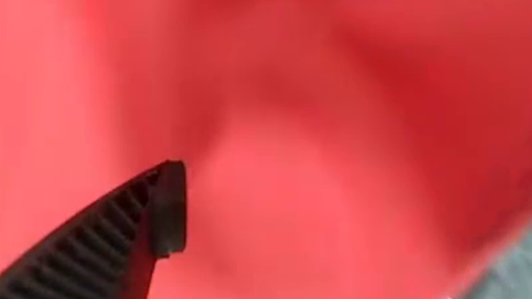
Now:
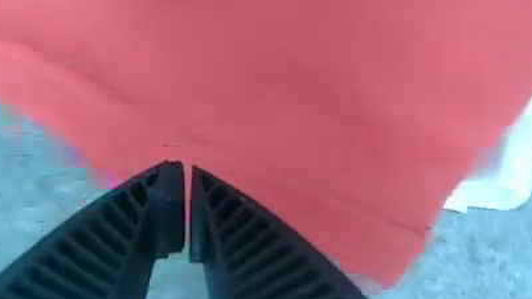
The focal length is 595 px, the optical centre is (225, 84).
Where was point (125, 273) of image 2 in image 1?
on the gripper
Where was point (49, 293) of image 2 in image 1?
on the gripper
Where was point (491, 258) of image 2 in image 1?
out of view
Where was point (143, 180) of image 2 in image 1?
on the gripper
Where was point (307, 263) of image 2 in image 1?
on the gripper
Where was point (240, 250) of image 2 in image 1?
on the gripper
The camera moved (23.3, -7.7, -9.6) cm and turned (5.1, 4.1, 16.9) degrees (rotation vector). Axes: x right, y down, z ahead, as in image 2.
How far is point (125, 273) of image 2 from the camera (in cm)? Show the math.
Same point in image 1: it moves with the camera, so can't triangulate
Depth by eye: about 10.0 cm
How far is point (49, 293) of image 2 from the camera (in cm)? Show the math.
Same point in image 1: it moves with the camera, so can't triangulate
Depth by eye: about 9.1 cm
